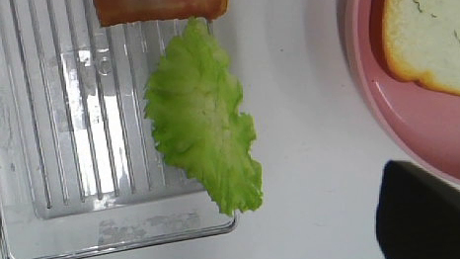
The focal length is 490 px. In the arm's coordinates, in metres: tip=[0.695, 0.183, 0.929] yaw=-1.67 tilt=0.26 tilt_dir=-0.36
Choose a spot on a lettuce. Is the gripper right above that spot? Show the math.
Lettuce: pixel (199, 116)
Going straight down, the gripper lands at: (160, 85)
Offset right in the image ≈ 0.024 m
Offset up in the image ≈ -0.017 m
Image right, in the arm's axes = (cos(yaw), sin(yaw)) = (cos(-1.67), sin(-1.67)) = (-0.099, -0.995)
Image up, in the arm's axes = (-sin(yaw), cos(yaw)) = (0.995, -0.099)
Move = offset right * image right + offset up * image up = 0.024 * (-0.099, -0.995) + (-0.017) * (0.995, -0.099) = (-0.019, -0.022) m
Target = tip + move = (0.695, 0.183) + (-0.019, -0.022) = (0.676, 0.161) m
Length of the move = sqrt((-0.019)^2 + (-0.022)^2) = 0.029 m
Lined up (within 0.02 m)? 0.029 >= 0.02, so no
